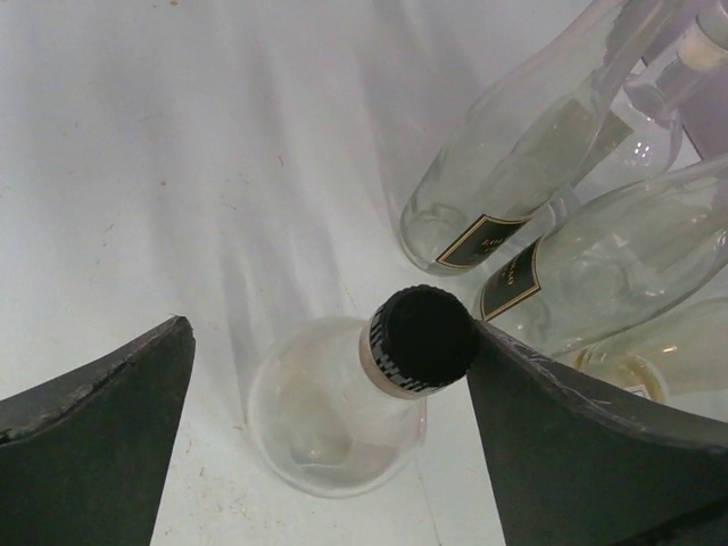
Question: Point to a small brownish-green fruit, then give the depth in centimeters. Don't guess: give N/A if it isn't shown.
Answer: N/A

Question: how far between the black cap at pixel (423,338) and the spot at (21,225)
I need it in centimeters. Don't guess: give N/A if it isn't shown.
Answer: About 36.5 centimetres

